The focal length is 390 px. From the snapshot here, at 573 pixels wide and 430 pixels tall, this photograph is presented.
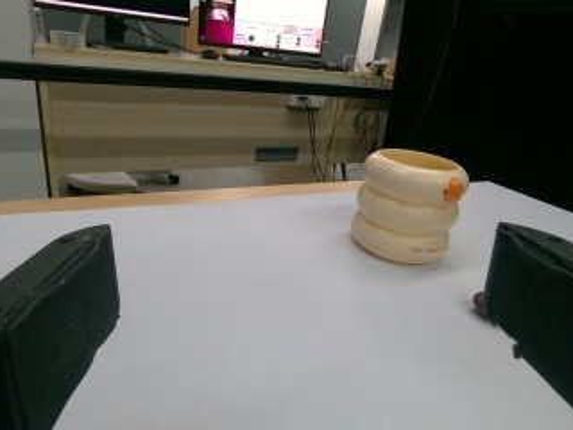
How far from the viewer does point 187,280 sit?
325 millimetres

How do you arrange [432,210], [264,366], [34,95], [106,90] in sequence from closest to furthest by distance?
[264,366] → [432,210] → [34,95] → [106,90]

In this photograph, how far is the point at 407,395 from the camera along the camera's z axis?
0.804ft

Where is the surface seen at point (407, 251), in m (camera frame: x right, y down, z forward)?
(0.118, 0.036, 0.393)

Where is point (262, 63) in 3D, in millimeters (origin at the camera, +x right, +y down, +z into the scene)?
(-107, -653, 1671)

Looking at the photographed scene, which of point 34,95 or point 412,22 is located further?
point 412,22

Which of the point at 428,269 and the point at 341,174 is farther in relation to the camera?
the point at 341,174

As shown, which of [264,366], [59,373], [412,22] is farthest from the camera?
[412,22]

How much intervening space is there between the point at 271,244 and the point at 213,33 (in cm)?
156.5

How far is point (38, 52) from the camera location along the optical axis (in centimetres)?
113.3

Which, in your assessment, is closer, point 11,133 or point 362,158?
point 11,133

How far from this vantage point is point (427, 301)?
1.138 ft

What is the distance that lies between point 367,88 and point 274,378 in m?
1.347

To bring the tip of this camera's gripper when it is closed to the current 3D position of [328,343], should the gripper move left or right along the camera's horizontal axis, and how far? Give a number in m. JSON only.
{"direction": "right", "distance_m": 0.028}

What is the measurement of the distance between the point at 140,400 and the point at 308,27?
1932mm

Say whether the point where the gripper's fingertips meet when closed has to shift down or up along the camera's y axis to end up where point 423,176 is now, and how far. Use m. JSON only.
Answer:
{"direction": "up", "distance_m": 0.043}

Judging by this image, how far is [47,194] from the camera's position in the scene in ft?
4.294

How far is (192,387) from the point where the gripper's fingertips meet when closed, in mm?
156

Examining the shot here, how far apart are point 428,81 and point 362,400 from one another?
1.491 meters

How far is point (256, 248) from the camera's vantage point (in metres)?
0.397

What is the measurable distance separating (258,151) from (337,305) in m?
1.407

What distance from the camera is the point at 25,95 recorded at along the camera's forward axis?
116.4cm

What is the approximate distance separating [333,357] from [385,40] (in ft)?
16.180

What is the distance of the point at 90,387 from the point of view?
213mm

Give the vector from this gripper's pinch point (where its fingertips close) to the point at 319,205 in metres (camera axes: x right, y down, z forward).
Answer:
(0.043, -0.021, 0.424)

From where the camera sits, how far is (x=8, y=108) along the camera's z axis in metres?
1.154

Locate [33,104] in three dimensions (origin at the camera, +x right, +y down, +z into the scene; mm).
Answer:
(-813, -353, 1182)
